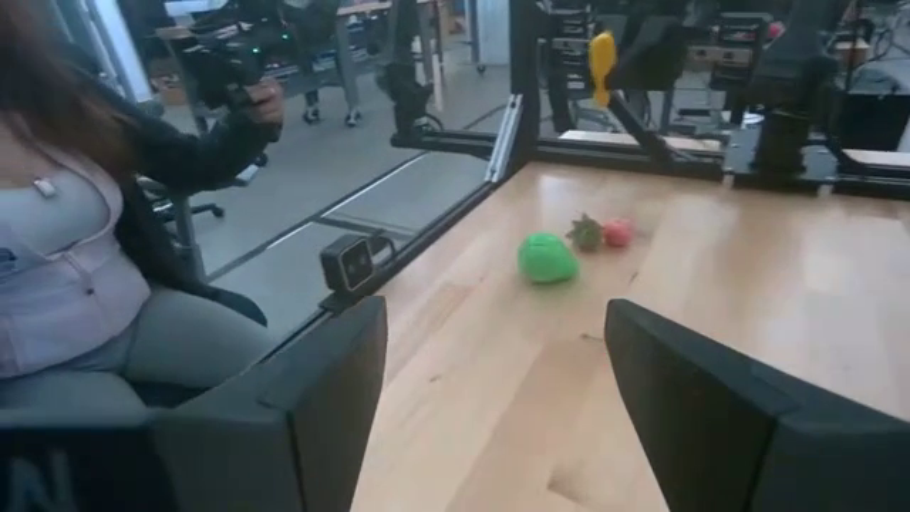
Which side edge, left or right, would the yellow toy banana at (602, 49) leave the frame through if it took the longest horizontal path out?
left

If the gripper moves left in the camera's view, relative to the pink ball at (617, 228) is it heading toward it or away from it?
away from it

Suppose the image is a map with north at the bottom. Is the yellow toy banana at (602, 49) north of the pink ball at (617, 228)?
no

Going by the picture, should the yellow toy banana at (602, 49) be shifted left or right to make it more off-centre?
right

Rotating the picture 90 degrees counterclockwise, which would sit farther right, the pink ball at (617, 228) or the yellow toy banana at (602, 49)?
the pink ball

Suppose someone insists the pink ball at (617, 228) is not closer to the camera than the yellow toy banana at (602, 49). Are they right or wrong?
right

